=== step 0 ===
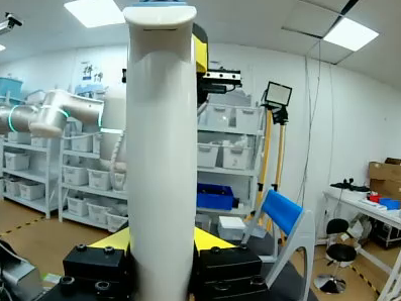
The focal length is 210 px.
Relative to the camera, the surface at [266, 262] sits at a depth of 0.66 m.
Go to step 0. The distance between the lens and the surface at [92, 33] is 2.41 m.
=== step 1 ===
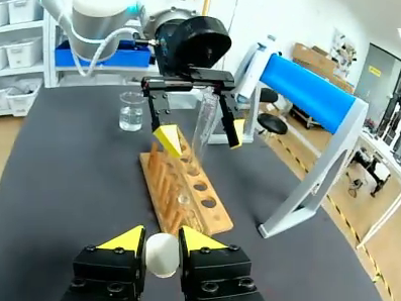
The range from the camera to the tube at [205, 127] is 0.27 m.
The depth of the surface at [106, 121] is 0.53 m.
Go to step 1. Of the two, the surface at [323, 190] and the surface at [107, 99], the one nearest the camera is the surface at [323, 190].
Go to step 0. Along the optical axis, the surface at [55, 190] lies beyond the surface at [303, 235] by 2.12 m.
